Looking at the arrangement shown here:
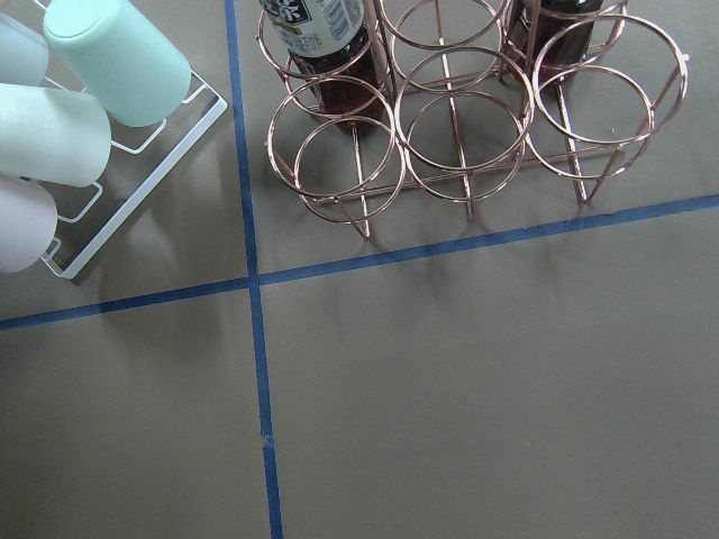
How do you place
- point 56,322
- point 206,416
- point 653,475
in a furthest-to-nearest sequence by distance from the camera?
point 56,322, point 206,416, point 653,475

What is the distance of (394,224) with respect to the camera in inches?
17.42

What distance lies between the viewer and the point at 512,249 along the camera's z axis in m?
0.419

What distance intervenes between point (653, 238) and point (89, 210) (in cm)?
49.7

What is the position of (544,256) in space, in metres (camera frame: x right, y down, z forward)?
(0.146, -0.013, 0.413)

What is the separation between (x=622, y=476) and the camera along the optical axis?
373 mm

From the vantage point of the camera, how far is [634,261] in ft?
1.309

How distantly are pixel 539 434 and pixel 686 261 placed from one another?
17.1cm

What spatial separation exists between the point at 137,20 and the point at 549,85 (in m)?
0.322

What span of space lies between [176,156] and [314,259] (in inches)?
6.72

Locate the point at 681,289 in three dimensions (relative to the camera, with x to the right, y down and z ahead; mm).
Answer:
(240, 12, 389)

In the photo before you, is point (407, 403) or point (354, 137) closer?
point (407, 403)

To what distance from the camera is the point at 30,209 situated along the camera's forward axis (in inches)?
15.37

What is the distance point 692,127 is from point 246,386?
0.416 metres

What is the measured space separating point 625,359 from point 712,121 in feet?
0.657

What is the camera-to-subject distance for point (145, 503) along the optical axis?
17.32 inches

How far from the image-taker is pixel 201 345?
456 mm

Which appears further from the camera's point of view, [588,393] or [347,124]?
[347,124]

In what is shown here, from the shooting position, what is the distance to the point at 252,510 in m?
0.421

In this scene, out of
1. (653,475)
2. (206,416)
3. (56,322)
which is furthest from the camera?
(56,322)

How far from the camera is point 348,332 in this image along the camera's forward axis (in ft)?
1.419

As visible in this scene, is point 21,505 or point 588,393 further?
point 21,505

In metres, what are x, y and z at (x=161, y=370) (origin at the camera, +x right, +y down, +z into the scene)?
(-0.175, 0.086, 0.460)
